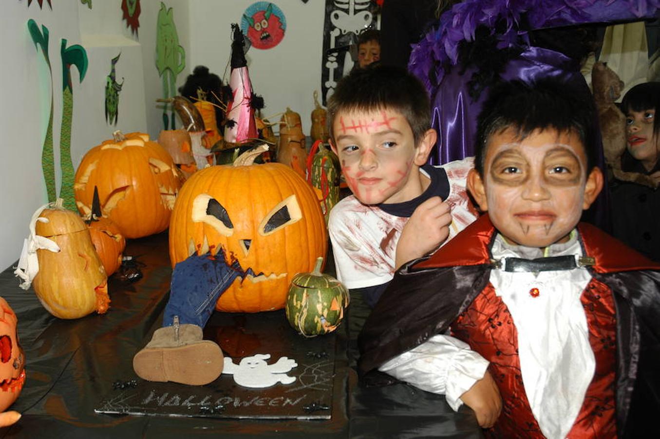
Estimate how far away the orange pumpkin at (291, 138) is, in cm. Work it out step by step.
Opposite edges: (287, 107), (305, 178)
Actual size ~ 39.9 cm
Size in pixels = sqrt((305 - 287)**2 + (178 - 107)**2) = 73 px
Focal length ~ 610 px
Distance = focal length * actual size / size in pixels = 610 * 39.9 / 73 = 333.4 cm
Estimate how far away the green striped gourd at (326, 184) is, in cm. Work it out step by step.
Opposite edges: (321, 140), (327, 219)
Actual size ~ 31.6 cm
Size in pixels = sqrt((327 - 321)**2 + (219 - 140)**2) = 79 px
Distance = focal length * actual size / size in pixels = 610 * 31.6 / 79 = 244.0 cm
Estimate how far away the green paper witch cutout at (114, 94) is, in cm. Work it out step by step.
Opposite edges: (119, 53), (108, 124)
Actual size ~ 35.0 cm
Size in pixels = sqrt((119 - 108)**2 + (124 - 53)**2) = 72 px
Distance = focal length * actual size / size in pixels = 610 * 35.0 / 72 = 296.5 cm
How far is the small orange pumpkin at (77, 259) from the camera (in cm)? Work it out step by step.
Opposite edges: (54, 203), (78, 318)
Actual size ~ 31.3 cm
Size in pixels = sqrt((78 - 54)**2 + (318 - 203)**2) = 117 px
Distance = focal length * actual size / size in pixels = 610 * 31.3 / 117 = 163.2 cm
